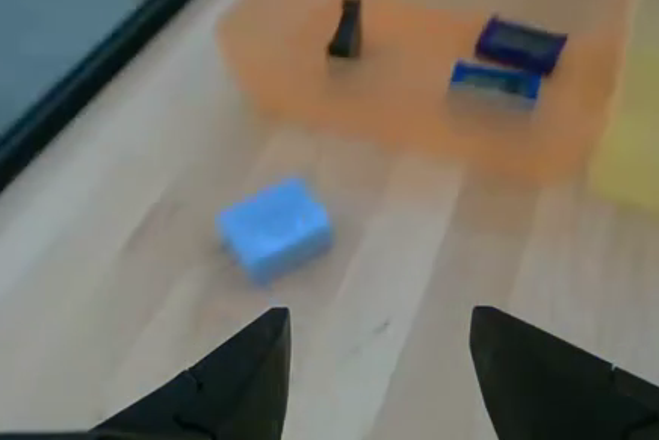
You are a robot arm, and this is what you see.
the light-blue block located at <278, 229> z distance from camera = 28.2 centimetres.
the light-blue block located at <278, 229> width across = 6.1 centimetres.
